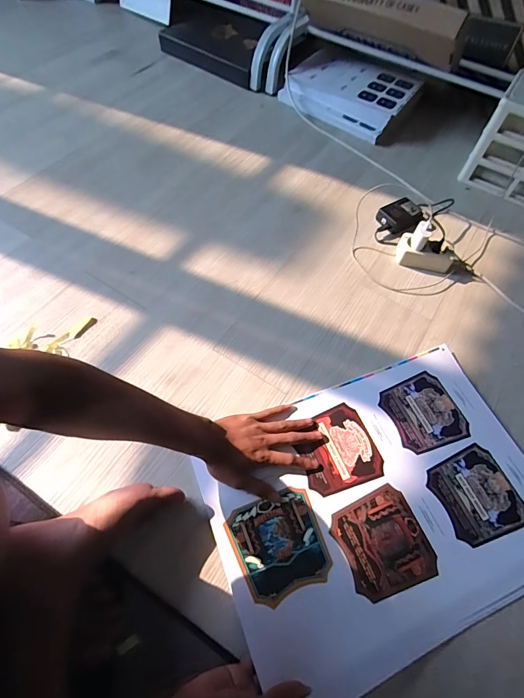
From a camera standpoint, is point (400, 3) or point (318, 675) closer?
point (318, 675)

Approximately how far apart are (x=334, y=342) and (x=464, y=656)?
1.548 ft

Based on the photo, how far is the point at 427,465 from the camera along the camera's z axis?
572mm

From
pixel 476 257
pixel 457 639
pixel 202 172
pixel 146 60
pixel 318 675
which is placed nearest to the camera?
pixel 318 675

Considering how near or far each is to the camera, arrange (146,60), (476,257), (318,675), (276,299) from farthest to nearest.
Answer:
(146,60) > (476,257) > (276,299) > (318,675)

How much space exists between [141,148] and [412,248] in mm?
713

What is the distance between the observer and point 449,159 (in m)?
1.012

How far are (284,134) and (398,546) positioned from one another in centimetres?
100.7

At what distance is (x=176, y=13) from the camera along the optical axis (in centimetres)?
118.7

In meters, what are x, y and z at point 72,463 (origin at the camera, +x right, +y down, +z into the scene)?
(-0.287, 0.174, 0.553)

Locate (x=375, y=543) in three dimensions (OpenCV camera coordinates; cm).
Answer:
(15.9, 27.2, 51.1)

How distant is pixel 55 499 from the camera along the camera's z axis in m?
0.524

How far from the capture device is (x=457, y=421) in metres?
0.615

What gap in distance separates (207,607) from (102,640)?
4.95 inches

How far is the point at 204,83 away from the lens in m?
1.130

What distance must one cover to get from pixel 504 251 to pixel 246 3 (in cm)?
109.9

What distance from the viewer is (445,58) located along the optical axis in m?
0.933

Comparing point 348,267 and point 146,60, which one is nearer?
point 348,267

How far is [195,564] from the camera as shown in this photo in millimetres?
490

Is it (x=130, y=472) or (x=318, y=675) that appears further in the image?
(x=130, y=472)

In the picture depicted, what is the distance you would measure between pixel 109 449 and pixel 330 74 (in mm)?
1140

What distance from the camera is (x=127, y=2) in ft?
4.422

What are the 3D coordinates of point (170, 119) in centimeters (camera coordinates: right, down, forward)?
(-26.4, -66.0, 105.4)
